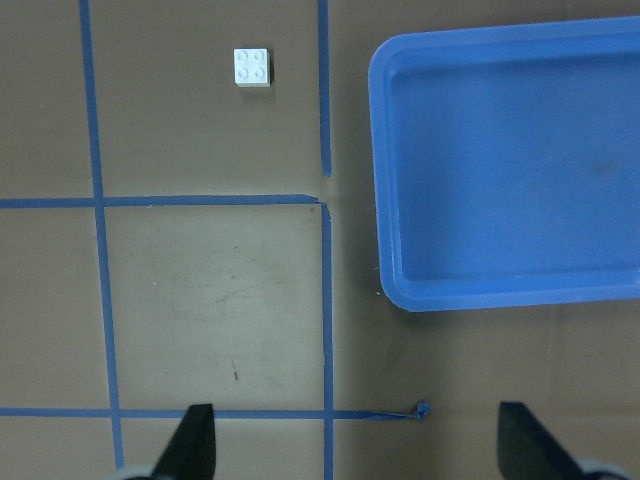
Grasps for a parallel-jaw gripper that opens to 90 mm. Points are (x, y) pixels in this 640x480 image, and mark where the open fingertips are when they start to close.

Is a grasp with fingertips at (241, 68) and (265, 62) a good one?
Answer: No

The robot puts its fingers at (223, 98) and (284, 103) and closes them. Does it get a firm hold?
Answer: No

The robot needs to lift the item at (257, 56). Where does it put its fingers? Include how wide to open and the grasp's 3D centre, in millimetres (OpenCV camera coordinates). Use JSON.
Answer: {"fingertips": [[227, 70], [280, 69]], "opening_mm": 54, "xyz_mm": [-68, -170, 459]}

